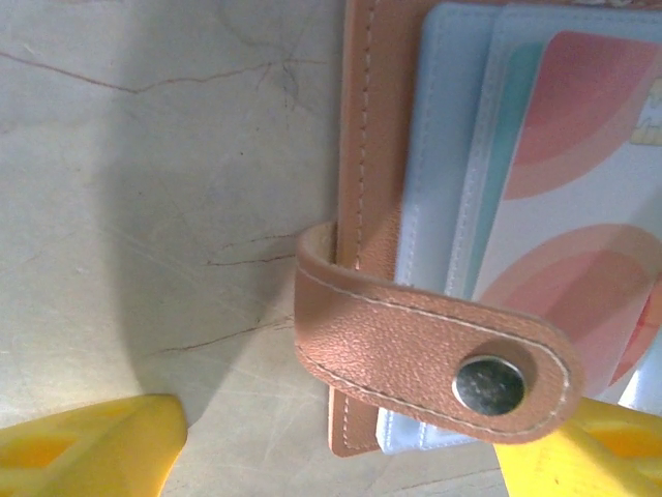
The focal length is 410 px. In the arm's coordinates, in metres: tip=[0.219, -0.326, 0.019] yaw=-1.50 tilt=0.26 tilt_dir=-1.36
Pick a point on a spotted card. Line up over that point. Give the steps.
Spotted card: pixel (580, 228)
Going straight down, the gripper lands at: (328, 403)
Gap right in the picture ≈ 0.047 m
Gap up in the picture ≈ 0.042 m
Picture right, in the arm's axes = (cos(yaw), sin(yaw)) = (cos(-1.50), sin(-1.50)) = (0.071, -0.997)
Picture up, in the arm's axes = (-sin(yaw), cos(yaw)) = (0.997, 0.071)
Move = gap right × picture right + gap up × picture up = 0.047 × (0.071, -0.997) + 0.042 × (0.997, 0.071) = (0.045, -0.044) m
Target = tip + move = (0.219, -0.326) + (0.045, -0.044) = (0.264, -0.370) m
Distance to move = √(0.045² + (-0.044)²) = 0.063 m
Lined up already (within 0.02 m)? 0.063 ≥ 0.02, so no
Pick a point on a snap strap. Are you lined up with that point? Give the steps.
Snap strap: pixel (415, 347)
Going straight down, the gripper lands at: (328, 403)
Gap right in the picture ≈ 0.004 m
Gap up in the picture ≈ 0.037 m
Picture right, in the arm's axes = (cos(yaw), sin(yaw)) = (cos(-1.50), sin(-1.50)) = (0.071, -0.997)
Picture up, in the arm's axes = (-sin(yaw), cos(yaw)) = (0.997, 0.071)
Move = gap right × picture right + gap up × picture up = 0.004 × (0.071, -0.997) + 0.037 × (0.997, 0.071) = (0.037, -0.001) m
Target = tip + move = (0.219, -0.326) + (0.037, -0.001) = (0.256, -0.327) m
Distance to move = √(0.037² + (-0.001)²) = 0.037 m
Lined up (within 0.02 m)? 0.037 ≥ 0.02, so no
